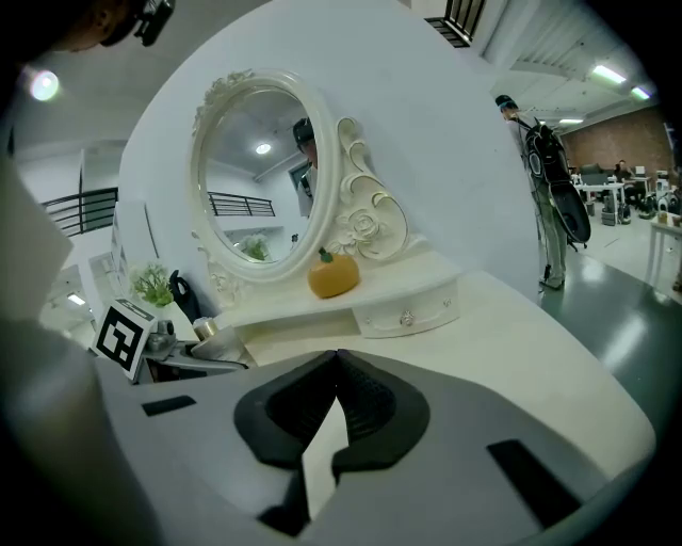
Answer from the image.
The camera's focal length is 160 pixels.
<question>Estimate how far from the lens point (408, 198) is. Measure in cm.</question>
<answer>31.3 cm</answer>
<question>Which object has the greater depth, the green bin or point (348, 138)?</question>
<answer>not in view</answer>
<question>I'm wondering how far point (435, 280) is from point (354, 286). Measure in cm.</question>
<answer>13.5 cm</answer>
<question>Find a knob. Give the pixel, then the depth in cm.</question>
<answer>(405, 317), 22.1 cm</answer>
